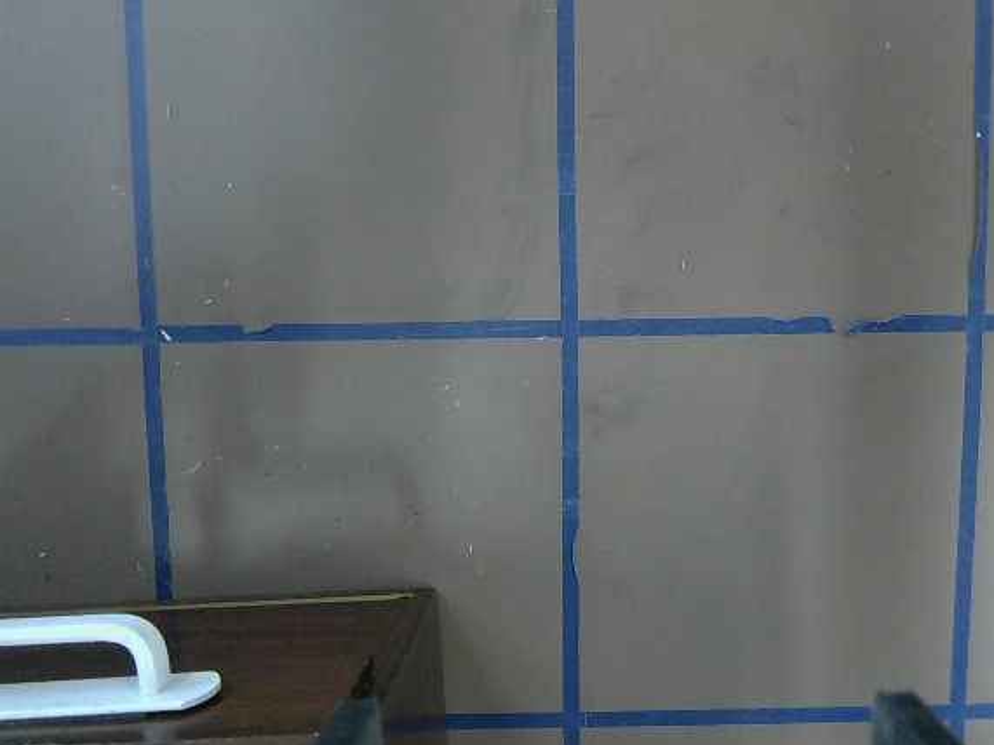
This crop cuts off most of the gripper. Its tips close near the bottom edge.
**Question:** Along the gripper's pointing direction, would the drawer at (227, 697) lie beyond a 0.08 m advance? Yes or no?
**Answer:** Yes

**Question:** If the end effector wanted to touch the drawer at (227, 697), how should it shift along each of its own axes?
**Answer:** 0.161 m left, 0.085 m down and 0.187 m forward

